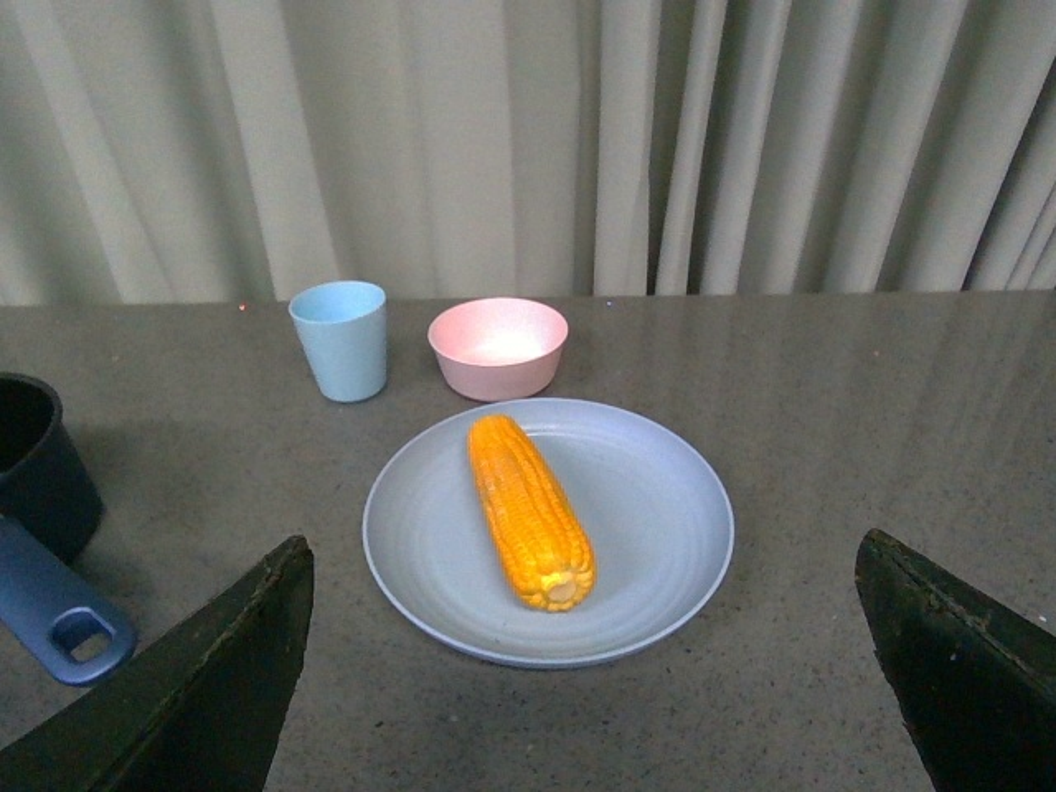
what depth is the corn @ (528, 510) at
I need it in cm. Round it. 37 cm
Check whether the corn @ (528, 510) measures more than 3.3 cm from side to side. yes
